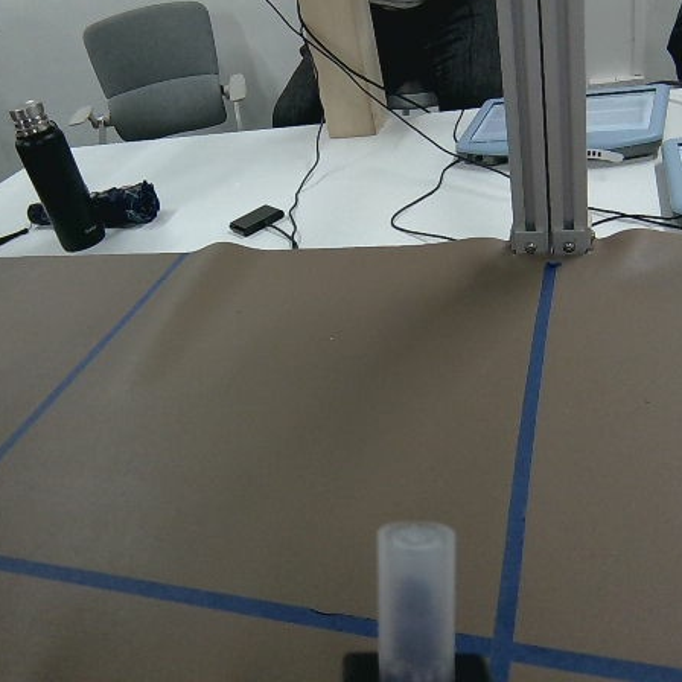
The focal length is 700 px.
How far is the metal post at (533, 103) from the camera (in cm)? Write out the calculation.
Actual span ≈ 6.1 cm
Opposite edges: (504, 105), (585, 102)
Apparent span = sqrt((585 - 504)^2 + (105 - 102)^2) = 81 px
Depth = focal length * actual span / apparent span = 700 * 6.1 / 81 = 52.7 cm
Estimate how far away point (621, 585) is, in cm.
36.0
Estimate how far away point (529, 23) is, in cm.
52.3
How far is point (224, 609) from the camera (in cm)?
39.5
